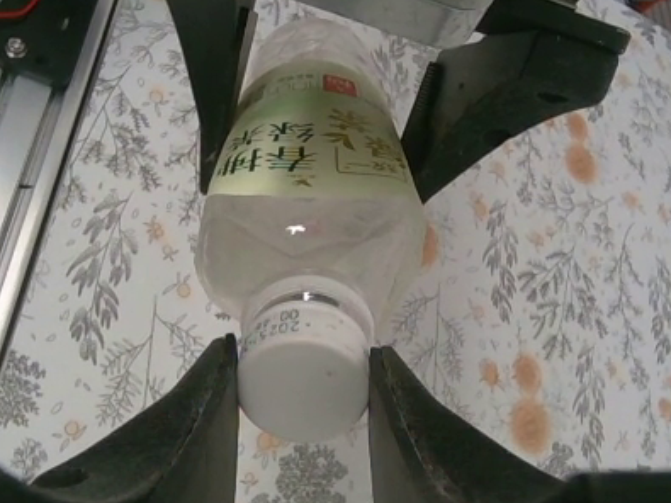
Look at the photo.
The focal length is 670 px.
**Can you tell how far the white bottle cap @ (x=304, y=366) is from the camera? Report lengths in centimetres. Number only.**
12.7

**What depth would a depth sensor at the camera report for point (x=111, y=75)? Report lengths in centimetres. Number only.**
44.6

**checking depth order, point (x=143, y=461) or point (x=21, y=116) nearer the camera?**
point (x=143, y=461)

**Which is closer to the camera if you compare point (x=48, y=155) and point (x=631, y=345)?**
point (x=48, y=155)

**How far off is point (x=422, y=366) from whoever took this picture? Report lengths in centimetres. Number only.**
49.3

